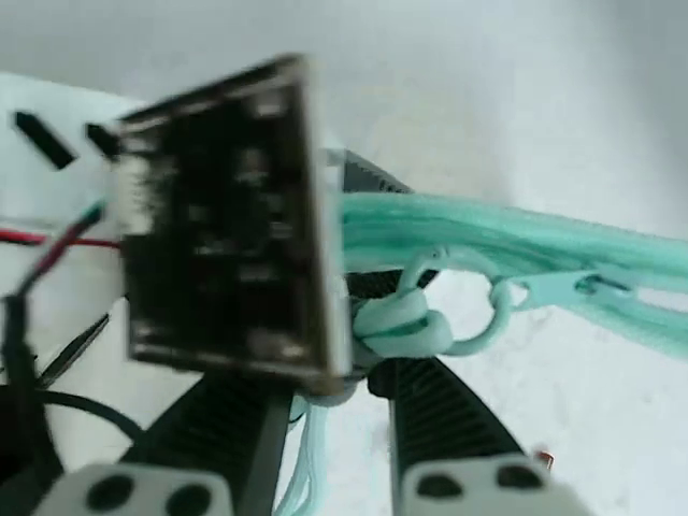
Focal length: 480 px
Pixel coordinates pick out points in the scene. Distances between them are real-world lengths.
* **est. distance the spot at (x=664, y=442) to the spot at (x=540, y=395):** 0.102 m
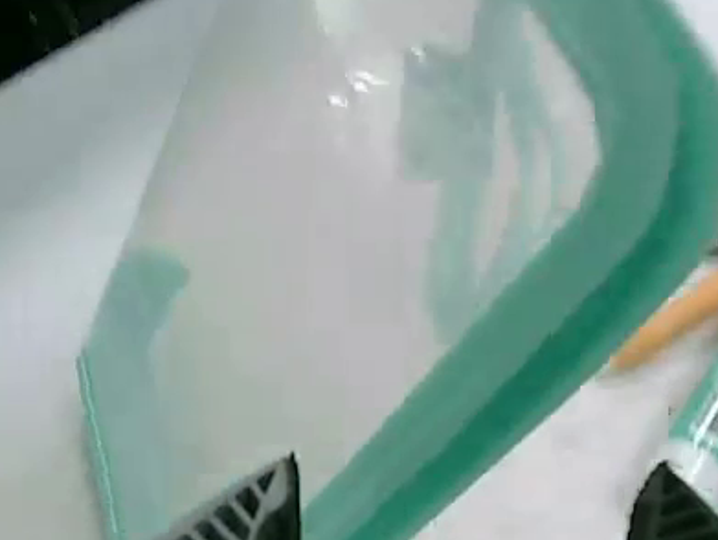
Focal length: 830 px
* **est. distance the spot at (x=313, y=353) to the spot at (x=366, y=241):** 0.045 m
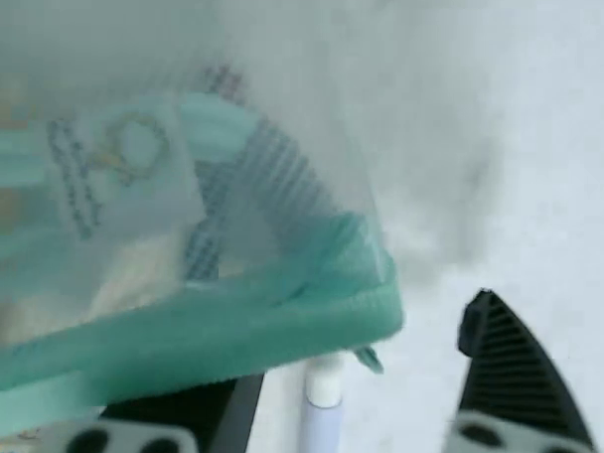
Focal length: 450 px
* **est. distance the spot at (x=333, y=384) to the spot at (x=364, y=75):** 0.094 m
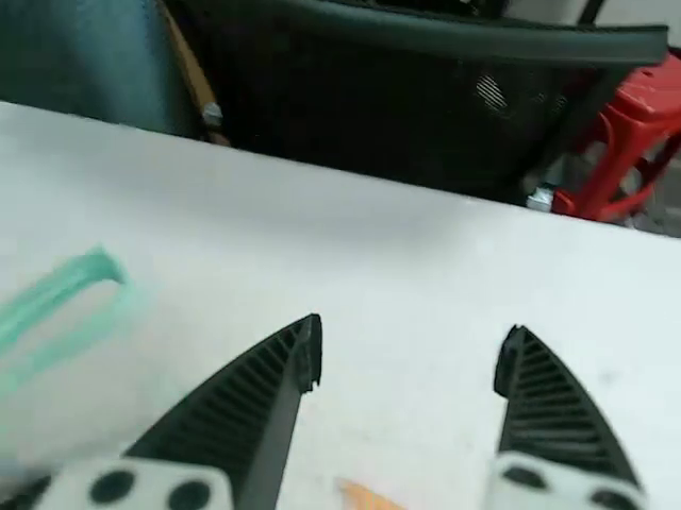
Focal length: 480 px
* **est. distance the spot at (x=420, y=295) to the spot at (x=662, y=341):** 0.201 m
